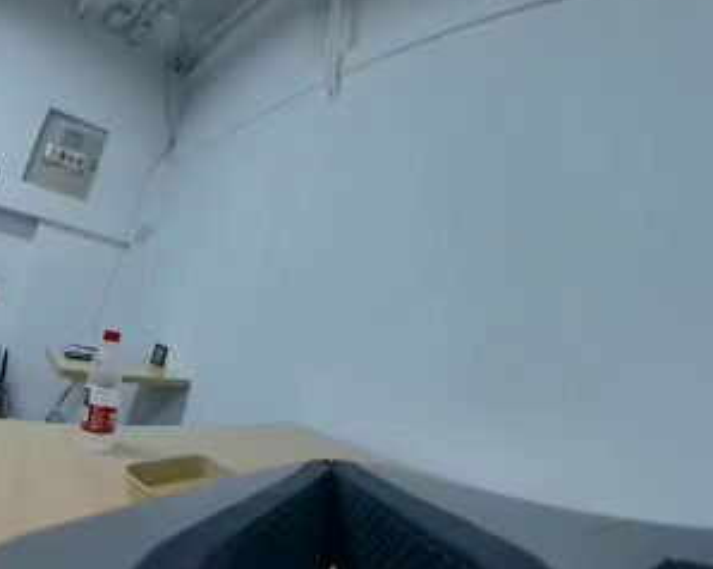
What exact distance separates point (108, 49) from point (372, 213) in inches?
104.94

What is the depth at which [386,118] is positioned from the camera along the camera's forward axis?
4.062 feet

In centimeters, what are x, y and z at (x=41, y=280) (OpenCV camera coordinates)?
(-216.2, -2.5, 197.4)

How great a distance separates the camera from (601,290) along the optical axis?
739 mm

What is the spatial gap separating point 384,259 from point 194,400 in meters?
1.17

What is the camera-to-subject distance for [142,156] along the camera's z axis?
2446mm

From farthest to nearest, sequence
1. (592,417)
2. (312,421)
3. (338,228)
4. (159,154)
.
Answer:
(159,154) > (338,228) > (312,421) > (592,417)

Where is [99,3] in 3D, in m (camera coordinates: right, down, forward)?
(-1.873, -2.112, 1.881)

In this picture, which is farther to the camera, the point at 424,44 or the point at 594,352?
the point at 424,44

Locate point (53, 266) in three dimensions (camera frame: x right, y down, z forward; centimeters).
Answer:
(-210.7, -12.7, 203.6)

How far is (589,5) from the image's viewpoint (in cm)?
84.7

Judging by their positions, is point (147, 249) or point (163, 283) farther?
point (147, 249)

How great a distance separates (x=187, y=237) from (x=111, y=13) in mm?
1938

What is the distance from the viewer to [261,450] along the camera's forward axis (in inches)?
31.76

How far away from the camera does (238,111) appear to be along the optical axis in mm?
1976

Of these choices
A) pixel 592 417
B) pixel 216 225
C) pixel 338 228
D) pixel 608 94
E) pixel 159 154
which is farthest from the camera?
pixel 159 154

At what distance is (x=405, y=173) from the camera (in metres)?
1.14

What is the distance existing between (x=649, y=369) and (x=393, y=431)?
0.65m

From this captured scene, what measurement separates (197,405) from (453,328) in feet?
4.19

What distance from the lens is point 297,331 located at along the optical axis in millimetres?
1271

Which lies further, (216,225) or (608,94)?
(216,225)

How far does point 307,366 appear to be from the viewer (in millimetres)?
1205

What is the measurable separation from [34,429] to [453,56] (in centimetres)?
157.9
